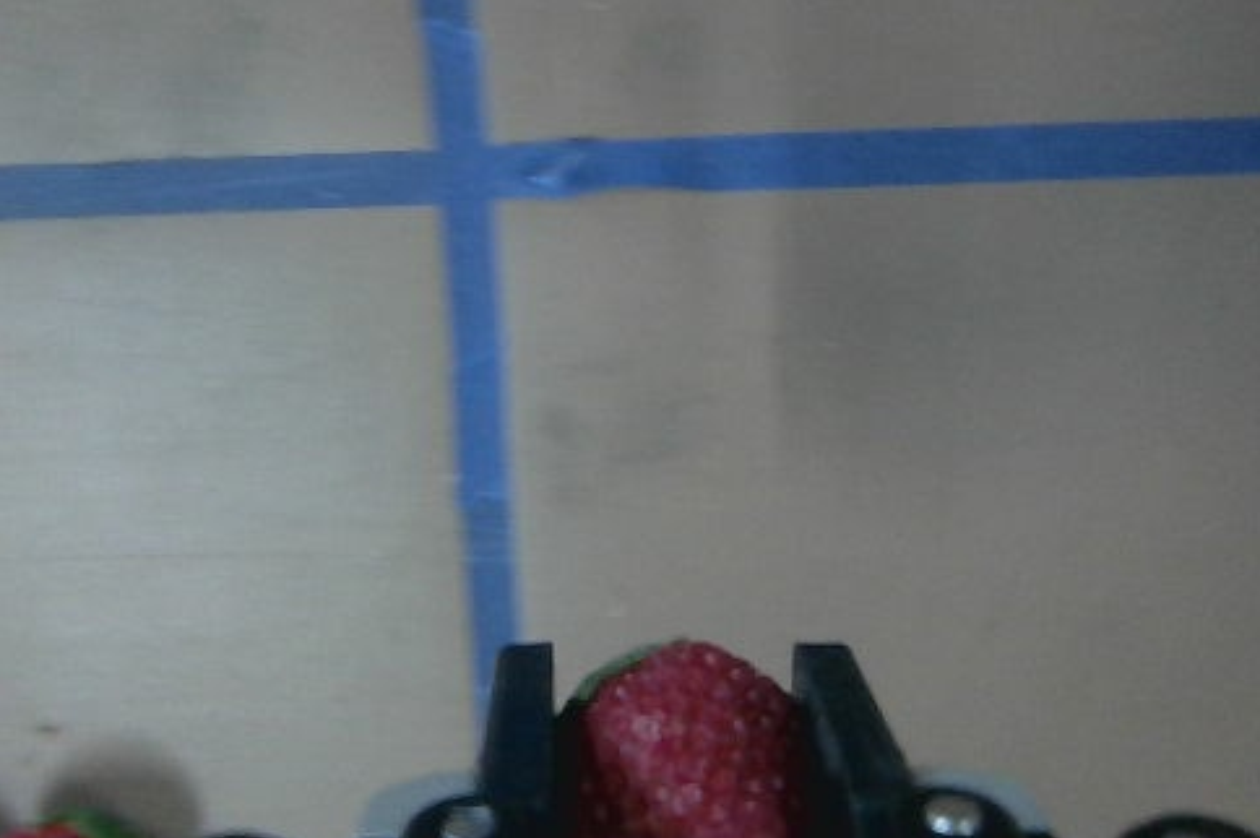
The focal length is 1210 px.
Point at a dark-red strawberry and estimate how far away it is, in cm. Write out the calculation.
Position in the image: (685, 740)
Endpoints: (567, 778), (806, 772)
Size in pixels = √((806 − 567)² + (778 − 772)²) = 239 px
Real size ≈ 2.7 cm
Depth = focal length × real size / size in pixels = 1210 × 2.7 / 239 = 13.7 cm
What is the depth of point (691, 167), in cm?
21.4
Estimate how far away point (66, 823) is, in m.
0.23
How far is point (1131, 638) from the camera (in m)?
0.23
